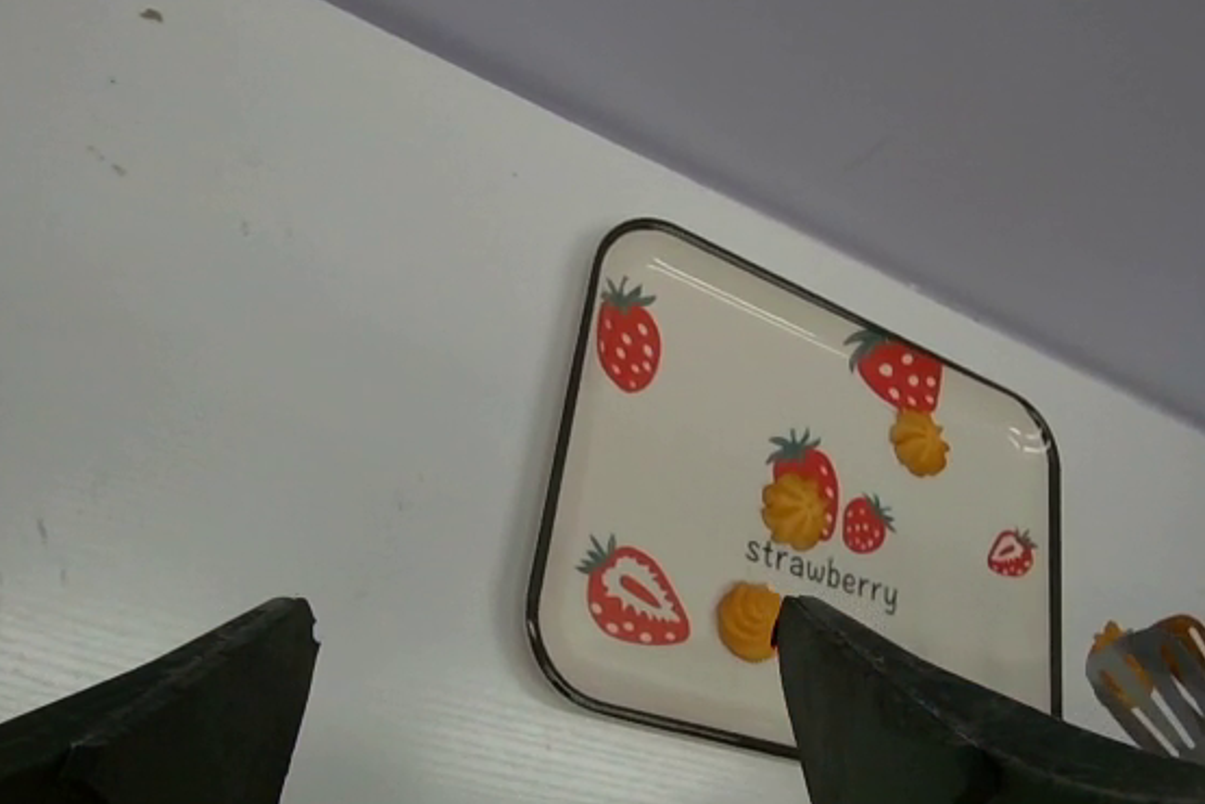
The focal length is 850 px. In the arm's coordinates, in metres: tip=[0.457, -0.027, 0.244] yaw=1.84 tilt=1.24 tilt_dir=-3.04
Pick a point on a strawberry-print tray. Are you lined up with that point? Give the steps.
Strawberry-print tray: at (702, 420)
Going straight down, the gripper lands at: (325, 714)
Gap right in the image ≈ 0.183 m
Gap up in the image ≈ 0.160 m
Image right, in the arm's axes = (cos(yaw), sin(yaw)) = (cos(1.84), sin(1.84)) = (-0.266, 0.964)
Image up, in the arm's axes = (-sin(yaw), cos(yaw)) = (-0.964, -0.266)
Move = gap right × image right + gap up × image up = 0.183 × (-0.266, 0.964) + 0.160 × (-0.964, -0.266) = (-0.203, 0.134) m
New position = tip + move = (0.457, -0.027) + (-0.203, 0.134) = (0.254, 0.107) m
Distance to move = √((-0.203)² + 0.134²) = 0.243 m
Lined up (within 0.02 m)? 0.243 ≥ 0.02, so no
